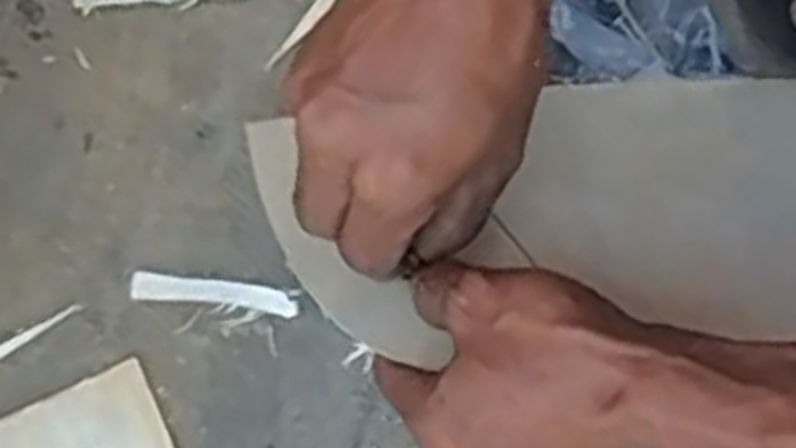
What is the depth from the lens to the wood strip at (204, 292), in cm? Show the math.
Edges: (129, 285), (300, 304)
Physical span across the view ≈ 7.5 cm
Span in pixels = sqrt((300 - 129)^2 + (304 - 285)^2) = 172 px
Focal length ≈ 1210 px
Depth = focal length * physical span / span in pixels = 1210 * 7.5 / 172 = 52.8 cm
